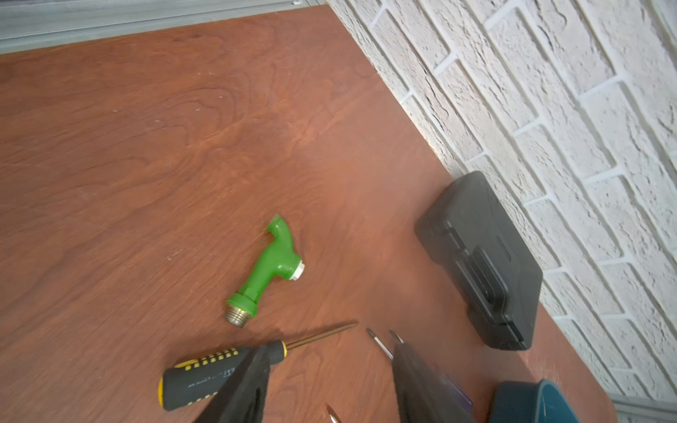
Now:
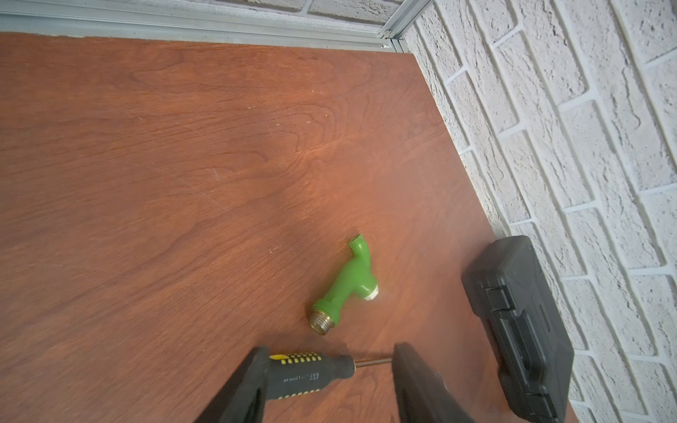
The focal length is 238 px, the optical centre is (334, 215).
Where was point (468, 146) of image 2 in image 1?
[408, 91]
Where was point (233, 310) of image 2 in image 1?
[131, 328]
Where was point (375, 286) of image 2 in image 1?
[298, 264]
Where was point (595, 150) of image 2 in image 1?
[529, 64]
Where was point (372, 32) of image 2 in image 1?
out of view
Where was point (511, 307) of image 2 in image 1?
[462, 247]
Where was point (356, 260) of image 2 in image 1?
[275, 242]
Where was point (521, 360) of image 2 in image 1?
[483, 294]
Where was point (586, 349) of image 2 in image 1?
[559, 266]
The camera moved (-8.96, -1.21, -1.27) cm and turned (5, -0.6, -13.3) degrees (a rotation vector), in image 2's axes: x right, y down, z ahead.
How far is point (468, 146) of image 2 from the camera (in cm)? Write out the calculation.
Same point in image 1: (408, 91)
Lens distortion: small, but non-square pixels can throw off triangulation
Estimated depth ~ 53.4 cm
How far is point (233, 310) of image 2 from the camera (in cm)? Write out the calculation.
Same point in image 1: (131, 328)
Lens distortion: small, but non-square pixels can throw off triangulation
Estimated depth ~ 19.0 cm
